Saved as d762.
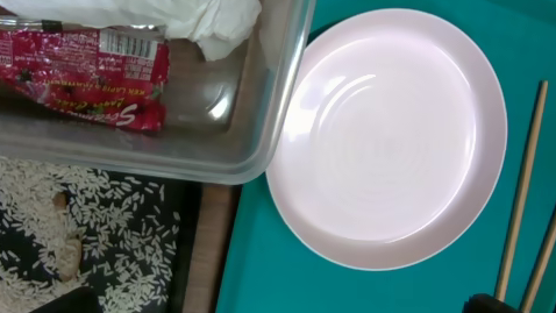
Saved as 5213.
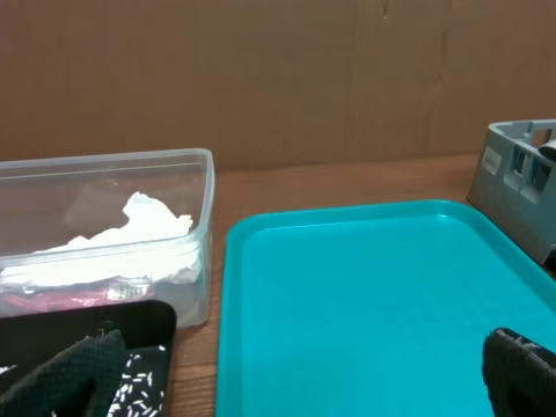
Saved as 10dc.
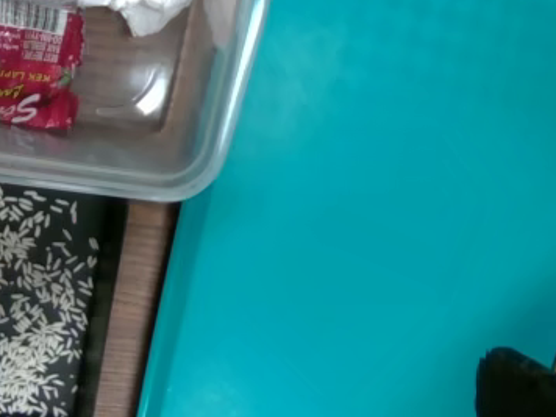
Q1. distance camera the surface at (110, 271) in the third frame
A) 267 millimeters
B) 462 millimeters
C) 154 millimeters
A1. A

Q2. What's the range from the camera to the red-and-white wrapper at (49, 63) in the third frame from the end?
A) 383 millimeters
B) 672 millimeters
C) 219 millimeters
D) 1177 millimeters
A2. C

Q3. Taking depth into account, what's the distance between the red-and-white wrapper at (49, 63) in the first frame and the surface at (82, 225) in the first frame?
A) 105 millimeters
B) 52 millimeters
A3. A

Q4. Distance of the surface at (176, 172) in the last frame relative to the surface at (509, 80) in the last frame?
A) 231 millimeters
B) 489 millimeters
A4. A

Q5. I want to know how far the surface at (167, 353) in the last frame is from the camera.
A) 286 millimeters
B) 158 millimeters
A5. A

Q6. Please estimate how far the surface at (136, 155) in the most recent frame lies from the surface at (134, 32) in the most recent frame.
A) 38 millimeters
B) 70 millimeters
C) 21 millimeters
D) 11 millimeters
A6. B

